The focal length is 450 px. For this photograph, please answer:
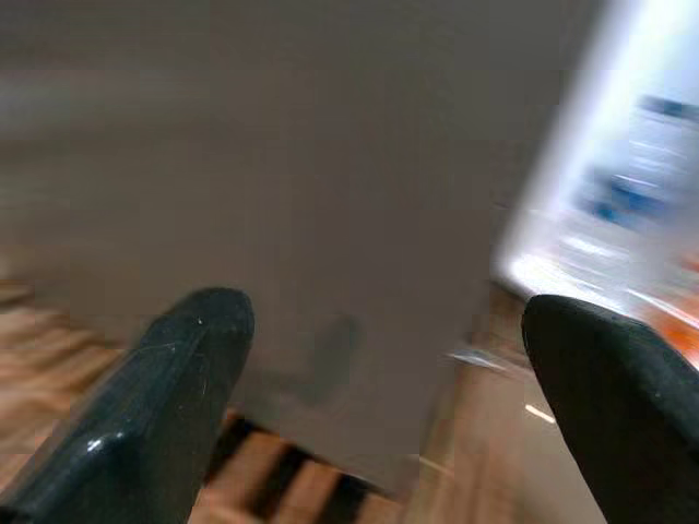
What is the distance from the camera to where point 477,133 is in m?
0.20

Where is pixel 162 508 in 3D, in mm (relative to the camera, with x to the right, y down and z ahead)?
(-27, 35, 63)

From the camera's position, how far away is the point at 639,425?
64 mm

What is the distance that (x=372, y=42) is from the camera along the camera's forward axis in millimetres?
199

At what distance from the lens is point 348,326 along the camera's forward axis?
0.28 meters

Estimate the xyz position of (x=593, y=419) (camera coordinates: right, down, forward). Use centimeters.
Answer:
(4.0, 2.7, 7.4)

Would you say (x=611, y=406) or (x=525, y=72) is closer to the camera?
(x=611, y=406)

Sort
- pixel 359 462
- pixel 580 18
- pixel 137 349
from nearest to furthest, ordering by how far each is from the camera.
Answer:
1. pixel 137 349
2. pixel 580 18
3. pixel 359 462

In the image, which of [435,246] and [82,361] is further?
[82,361]

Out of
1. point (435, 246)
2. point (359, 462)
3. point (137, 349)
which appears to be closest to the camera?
point (137, 349)

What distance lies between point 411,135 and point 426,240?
5.4 centimetres

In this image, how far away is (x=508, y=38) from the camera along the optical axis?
177 mm

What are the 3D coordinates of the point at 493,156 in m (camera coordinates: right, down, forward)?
(0.063, -0.047, 0.200)

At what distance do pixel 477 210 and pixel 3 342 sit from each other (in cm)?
42.5

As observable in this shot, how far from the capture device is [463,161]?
8.09 inches

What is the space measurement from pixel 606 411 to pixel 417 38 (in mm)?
170

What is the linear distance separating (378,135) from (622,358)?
0.17 m

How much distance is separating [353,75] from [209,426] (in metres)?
0.18

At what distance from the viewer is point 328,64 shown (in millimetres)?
211

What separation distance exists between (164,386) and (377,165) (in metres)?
0.18

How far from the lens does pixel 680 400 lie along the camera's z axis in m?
0.06

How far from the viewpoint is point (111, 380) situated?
61 mm

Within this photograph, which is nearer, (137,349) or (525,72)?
(137,349)
